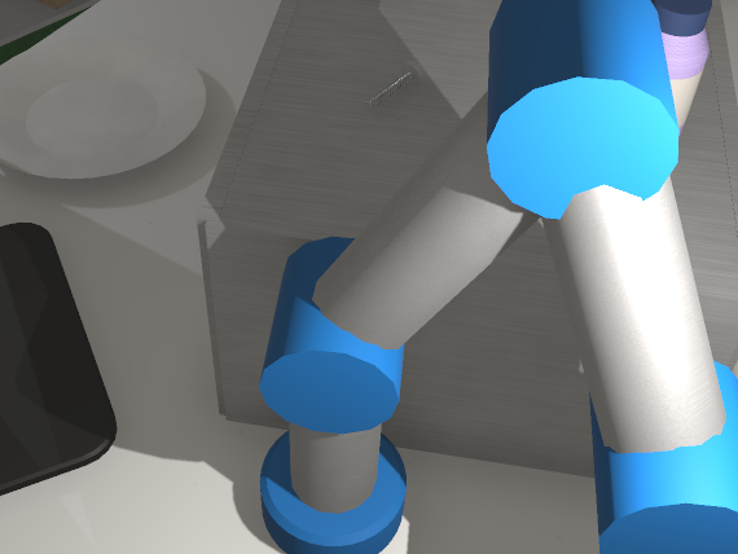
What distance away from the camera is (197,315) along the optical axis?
699mm

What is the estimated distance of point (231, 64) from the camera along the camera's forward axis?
89.5cm

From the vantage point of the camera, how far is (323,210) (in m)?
0.521

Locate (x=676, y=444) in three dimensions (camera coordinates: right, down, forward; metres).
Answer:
(0.117, 0.064, 0.384)

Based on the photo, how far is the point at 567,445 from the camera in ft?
1.983

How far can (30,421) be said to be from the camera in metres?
0.623

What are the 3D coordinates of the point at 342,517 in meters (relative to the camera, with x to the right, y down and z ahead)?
(-0.015, 0.134, 0.561)

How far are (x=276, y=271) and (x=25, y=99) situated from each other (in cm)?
42.1

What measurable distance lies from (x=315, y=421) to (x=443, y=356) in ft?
0.356

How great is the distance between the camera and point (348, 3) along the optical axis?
2.139 ft

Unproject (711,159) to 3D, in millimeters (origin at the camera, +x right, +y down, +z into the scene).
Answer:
(192, -66, 561)

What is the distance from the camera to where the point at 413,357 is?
1.852 feet

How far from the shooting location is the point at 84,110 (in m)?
0.836

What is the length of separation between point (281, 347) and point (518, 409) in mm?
192

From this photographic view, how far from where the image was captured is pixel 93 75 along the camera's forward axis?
868mm
